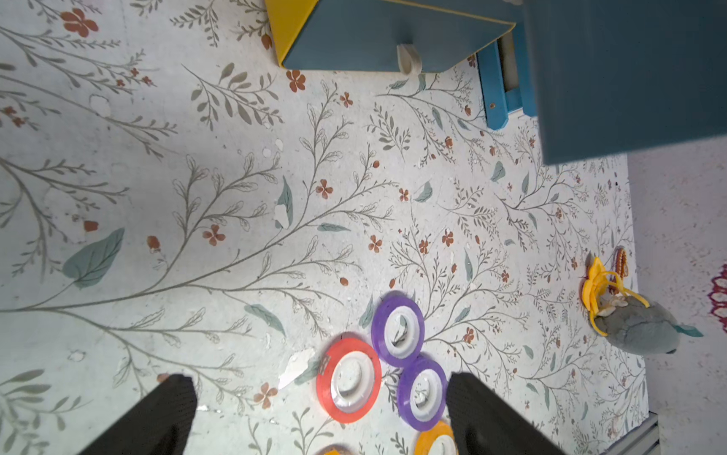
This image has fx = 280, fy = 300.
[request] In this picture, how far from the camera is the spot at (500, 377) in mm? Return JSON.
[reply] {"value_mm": 326}
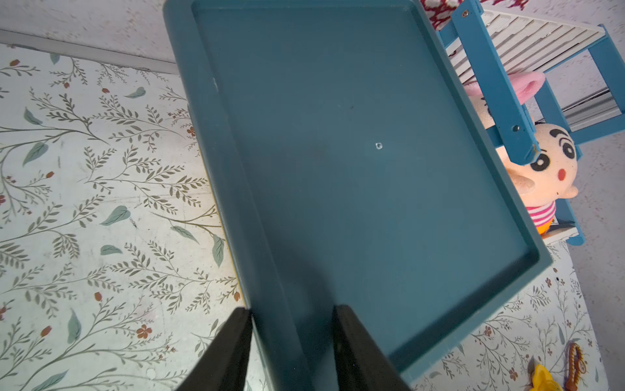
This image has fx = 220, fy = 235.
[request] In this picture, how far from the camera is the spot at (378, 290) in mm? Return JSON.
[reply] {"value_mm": 105}
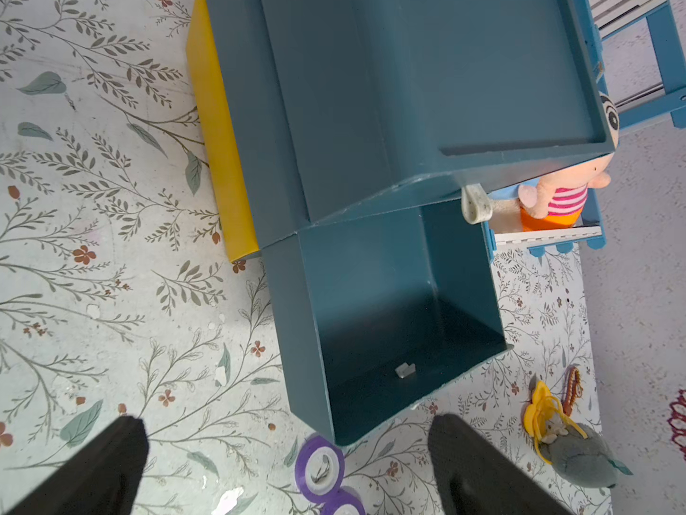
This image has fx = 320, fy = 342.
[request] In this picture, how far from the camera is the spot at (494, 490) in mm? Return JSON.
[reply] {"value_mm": 83}
